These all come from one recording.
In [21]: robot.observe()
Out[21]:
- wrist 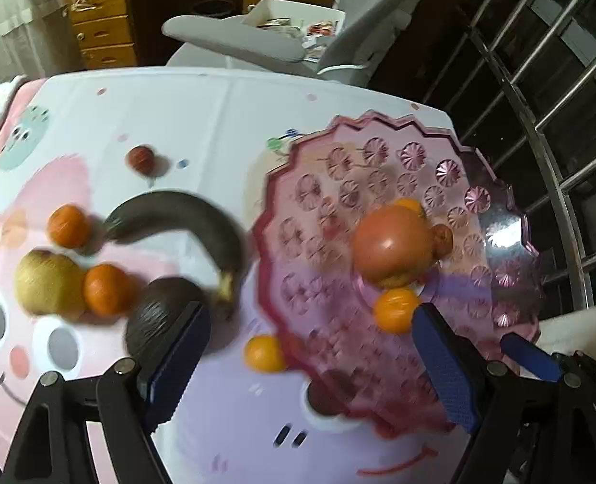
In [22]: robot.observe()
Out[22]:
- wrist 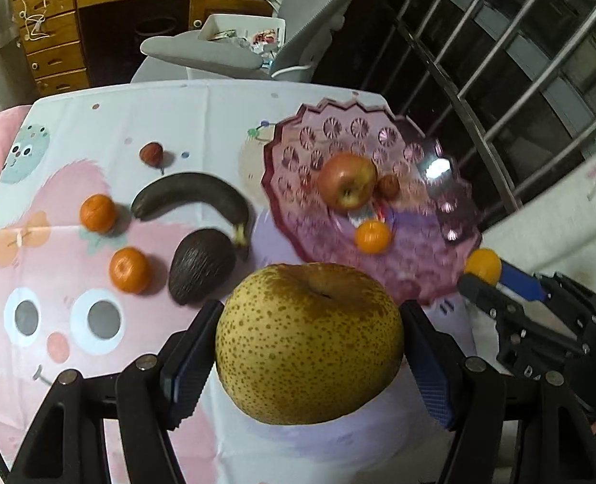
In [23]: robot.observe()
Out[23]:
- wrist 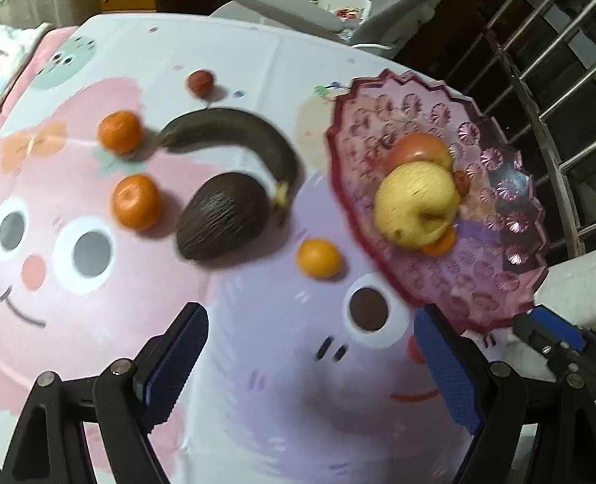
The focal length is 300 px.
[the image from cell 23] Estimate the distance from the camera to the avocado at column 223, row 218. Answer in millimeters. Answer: 195
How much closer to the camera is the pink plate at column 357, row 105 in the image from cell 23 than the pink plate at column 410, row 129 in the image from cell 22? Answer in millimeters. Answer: 130
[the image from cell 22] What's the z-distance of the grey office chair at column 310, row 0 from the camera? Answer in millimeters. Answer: 479
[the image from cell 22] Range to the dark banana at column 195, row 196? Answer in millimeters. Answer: 307
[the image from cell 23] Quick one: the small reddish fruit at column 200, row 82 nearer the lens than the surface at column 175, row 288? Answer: no
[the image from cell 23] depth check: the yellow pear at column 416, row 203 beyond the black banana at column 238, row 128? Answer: no
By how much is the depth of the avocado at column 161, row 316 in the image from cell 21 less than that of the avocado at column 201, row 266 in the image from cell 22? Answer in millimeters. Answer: 70
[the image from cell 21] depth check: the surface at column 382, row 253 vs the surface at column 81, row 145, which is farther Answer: surface at column 81, row 145
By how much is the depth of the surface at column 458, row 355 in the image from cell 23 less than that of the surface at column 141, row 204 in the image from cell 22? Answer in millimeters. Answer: 206
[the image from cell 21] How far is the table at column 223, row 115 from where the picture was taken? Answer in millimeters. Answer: 307
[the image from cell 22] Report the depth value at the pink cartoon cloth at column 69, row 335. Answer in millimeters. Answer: 228
